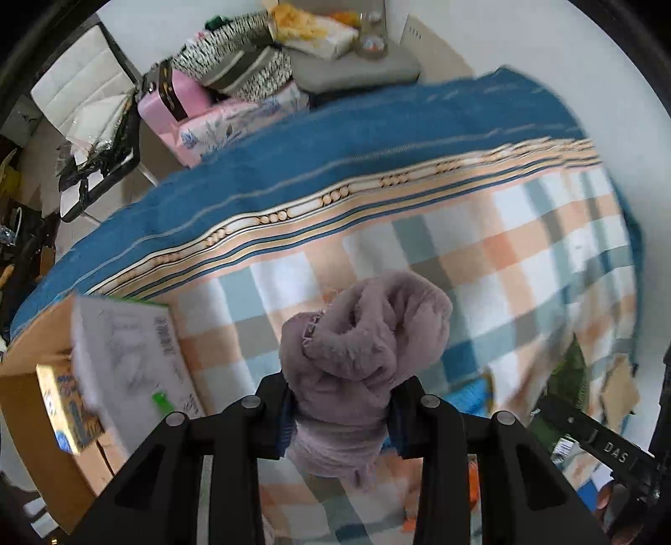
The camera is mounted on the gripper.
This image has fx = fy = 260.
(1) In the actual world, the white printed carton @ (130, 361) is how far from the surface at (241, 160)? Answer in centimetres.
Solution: Around 18.0 centimeters
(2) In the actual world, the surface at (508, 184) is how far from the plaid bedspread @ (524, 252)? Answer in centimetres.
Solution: Around 6.3 centimeters
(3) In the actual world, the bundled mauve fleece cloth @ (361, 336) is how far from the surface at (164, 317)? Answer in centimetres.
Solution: Around 16.9 centimeters
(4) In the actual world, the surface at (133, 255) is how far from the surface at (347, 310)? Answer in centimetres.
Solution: Around 21.1 centimeters
